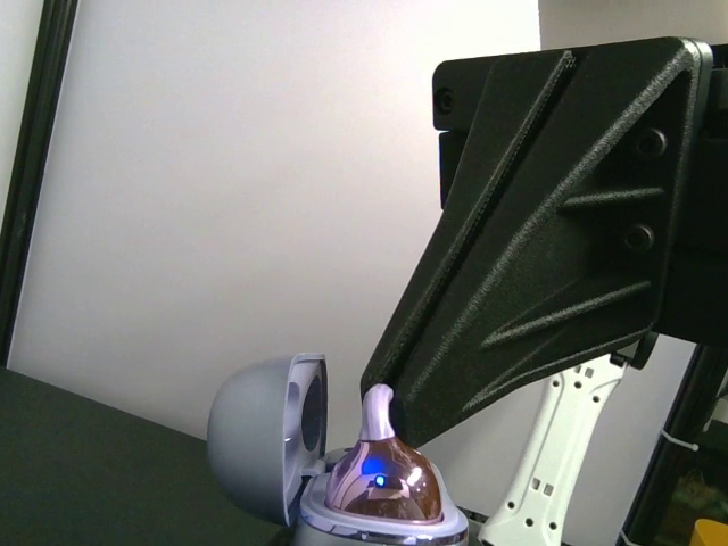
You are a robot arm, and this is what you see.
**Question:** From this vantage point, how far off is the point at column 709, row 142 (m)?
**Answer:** ~0.104 metres

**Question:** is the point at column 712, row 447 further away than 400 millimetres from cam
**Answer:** yes

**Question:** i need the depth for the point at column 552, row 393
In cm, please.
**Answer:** ~42.6 centimetres

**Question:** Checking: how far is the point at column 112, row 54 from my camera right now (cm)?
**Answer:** ~71.8 centimetres

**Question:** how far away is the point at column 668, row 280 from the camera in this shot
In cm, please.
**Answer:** ~11.1 centimetres

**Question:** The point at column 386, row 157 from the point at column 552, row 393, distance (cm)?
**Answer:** ~38.5 centimetres

